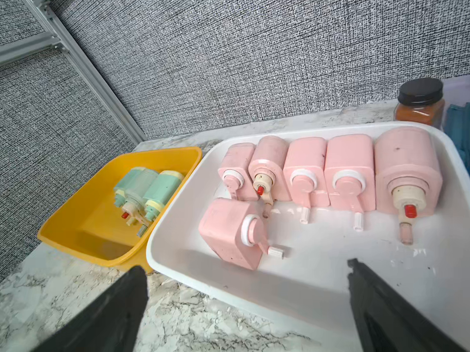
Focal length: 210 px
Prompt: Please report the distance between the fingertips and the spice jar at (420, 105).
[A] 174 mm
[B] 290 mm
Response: B

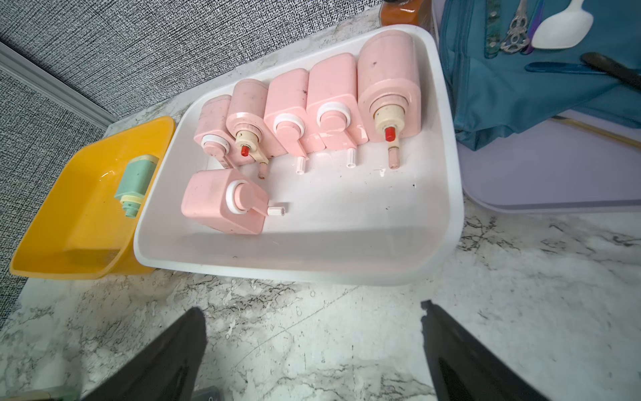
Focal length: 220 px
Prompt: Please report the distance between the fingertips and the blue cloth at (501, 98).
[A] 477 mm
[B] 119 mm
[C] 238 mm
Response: C

